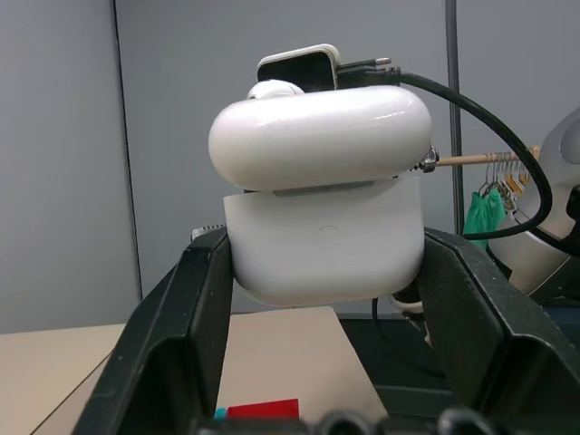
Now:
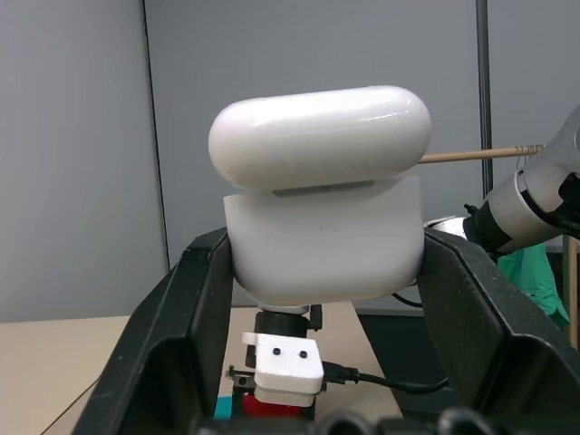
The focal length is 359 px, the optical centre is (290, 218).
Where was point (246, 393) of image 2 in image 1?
hidden
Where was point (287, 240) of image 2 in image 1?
moved
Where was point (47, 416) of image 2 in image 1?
out of view
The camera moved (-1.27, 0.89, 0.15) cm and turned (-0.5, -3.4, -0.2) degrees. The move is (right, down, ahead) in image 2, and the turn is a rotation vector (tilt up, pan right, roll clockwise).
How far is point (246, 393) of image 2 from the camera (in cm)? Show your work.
In image 1: hidden, so can't triangulate
Depth by eye ≈ 25.1 cm
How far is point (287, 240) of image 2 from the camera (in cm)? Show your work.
In image 1: it moved, so can't triangulate
Depth by eye ≈ 8.8 cm
